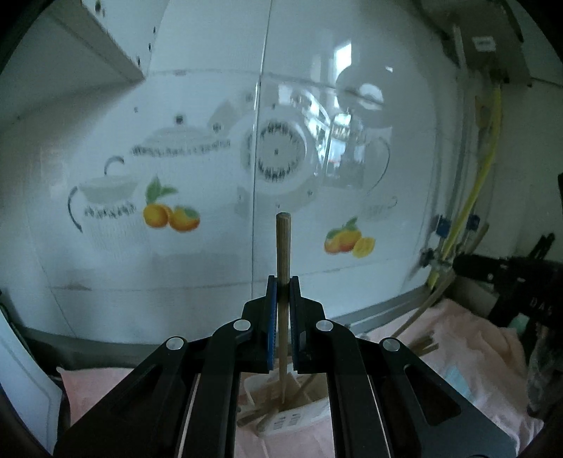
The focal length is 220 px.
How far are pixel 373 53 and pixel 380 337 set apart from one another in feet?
1.702

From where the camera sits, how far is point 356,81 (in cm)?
22.5

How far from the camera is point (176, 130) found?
0.601 ft

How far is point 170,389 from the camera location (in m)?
0.045

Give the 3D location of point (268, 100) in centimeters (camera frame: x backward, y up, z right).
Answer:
(-20.4, 13.7, -1.6)

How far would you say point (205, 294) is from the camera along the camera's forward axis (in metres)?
0.261

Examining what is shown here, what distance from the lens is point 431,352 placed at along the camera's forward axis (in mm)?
372

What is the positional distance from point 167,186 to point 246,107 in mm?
116

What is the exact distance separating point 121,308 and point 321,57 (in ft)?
1.372

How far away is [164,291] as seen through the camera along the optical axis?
0.239 m

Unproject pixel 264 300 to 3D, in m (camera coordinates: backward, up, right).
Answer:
(-0.100, -0.035, -0.009)

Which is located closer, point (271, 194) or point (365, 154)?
point (271, 194)

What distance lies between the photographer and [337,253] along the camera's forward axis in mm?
311

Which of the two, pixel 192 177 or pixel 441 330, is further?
pixel 441 330

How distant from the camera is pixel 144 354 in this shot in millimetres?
244

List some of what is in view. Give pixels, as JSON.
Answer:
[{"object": "white slotted utensil holder", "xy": [292, 418]}, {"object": "wooden chopstick", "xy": [282, 247]}]

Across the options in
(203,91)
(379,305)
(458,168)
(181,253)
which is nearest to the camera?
(203,91)

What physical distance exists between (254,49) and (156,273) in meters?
0.284
